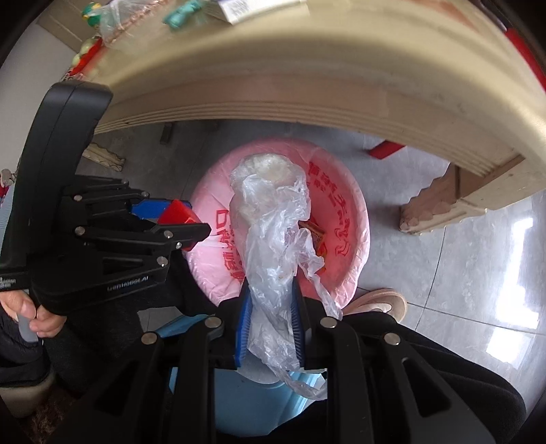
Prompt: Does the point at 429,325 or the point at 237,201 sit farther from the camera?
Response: point at 429,325

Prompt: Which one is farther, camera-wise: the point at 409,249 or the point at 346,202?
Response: point at 409,249

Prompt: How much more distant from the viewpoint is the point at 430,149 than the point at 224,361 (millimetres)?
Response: 74

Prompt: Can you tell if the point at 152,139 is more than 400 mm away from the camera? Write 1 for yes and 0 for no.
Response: 1

